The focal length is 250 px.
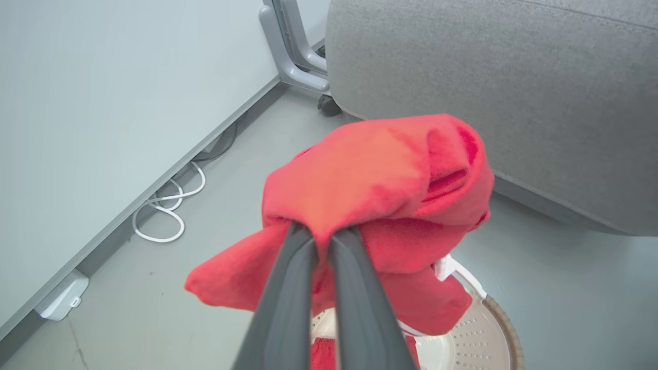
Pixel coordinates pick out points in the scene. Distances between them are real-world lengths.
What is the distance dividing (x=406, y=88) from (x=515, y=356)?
0.338 meters

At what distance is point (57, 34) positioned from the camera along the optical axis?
0.329 metres

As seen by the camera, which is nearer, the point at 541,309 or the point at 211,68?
the point at 541,309

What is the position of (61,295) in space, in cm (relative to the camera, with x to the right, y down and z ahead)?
(-55.0, 24.4, 47.9)

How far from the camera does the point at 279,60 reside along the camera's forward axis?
665mm

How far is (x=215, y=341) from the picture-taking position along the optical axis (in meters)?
0.423

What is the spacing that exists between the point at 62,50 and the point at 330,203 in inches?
19.87

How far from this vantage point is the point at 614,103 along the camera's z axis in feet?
0.746

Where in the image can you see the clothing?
[376, 175]

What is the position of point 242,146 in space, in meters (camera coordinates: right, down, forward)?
(-0.235, -0.080, 0.675)

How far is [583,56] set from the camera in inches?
8.90

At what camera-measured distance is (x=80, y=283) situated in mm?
505

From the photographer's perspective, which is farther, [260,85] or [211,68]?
[260,85]

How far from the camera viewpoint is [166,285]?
1.613ft

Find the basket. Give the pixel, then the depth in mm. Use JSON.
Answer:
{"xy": [480, 346], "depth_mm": 280}

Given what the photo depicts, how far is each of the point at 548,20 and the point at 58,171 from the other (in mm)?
699

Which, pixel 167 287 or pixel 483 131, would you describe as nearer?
pixel 483 131

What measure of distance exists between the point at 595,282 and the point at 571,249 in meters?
0.055

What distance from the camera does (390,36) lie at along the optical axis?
1.104ft
